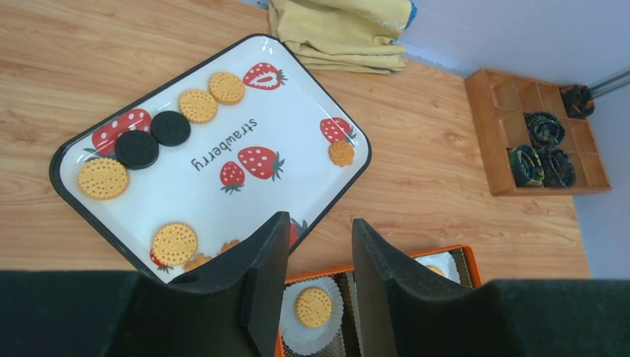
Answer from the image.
Is the orange box at pixel <469, 256>'s pixel x-coordinate less than half the image width? Answer: no
If the gripper must move toward the cookie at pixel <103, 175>, should it shift left or right in this view? Answer: left
Hand placement for shoving the cookie away from the gripper: left or right side of it, from the camera's view? Answer: right
